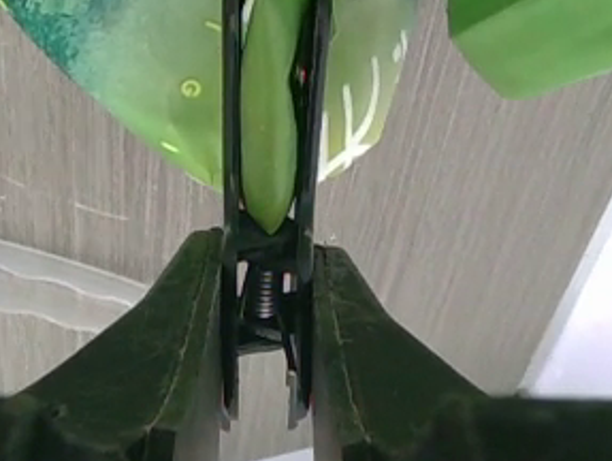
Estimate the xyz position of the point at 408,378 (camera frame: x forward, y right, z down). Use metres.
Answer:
(0.083, 0.010, 0.014)

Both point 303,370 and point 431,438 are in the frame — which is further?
point 303,370

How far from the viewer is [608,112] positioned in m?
0.465

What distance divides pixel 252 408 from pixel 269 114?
41.5 centimetres

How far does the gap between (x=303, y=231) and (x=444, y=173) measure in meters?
0.321

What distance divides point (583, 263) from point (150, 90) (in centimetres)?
46.0

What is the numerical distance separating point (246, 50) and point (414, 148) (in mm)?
299

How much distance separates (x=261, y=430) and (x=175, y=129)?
0.408 m

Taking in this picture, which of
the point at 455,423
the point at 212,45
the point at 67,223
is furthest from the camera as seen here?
the point at 67,223

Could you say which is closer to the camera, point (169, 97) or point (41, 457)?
point (41, 457)

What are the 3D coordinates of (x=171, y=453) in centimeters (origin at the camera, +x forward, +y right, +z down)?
(6.3, -1.0, 1.6)

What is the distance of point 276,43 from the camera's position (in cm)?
13.1

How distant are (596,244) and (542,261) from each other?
0.150 ft

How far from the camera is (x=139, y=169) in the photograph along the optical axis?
365 millimetres

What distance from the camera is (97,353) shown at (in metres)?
0.090

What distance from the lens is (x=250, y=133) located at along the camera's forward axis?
0.447 ft

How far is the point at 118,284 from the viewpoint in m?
0.404

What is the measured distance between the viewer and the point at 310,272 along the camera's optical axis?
0.413 ft

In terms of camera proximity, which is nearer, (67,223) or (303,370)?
(303,370)

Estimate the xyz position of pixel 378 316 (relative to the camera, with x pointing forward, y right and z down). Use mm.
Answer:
(102, 9, 10)

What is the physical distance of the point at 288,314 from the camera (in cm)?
13.6

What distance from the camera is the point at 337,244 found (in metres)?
0.450

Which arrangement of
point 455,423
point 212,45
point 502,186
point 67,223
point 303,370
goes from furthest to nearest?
1. point 502,186
2. point 67,223
3. point 212,45
4. point 303,370
5. point 455,423
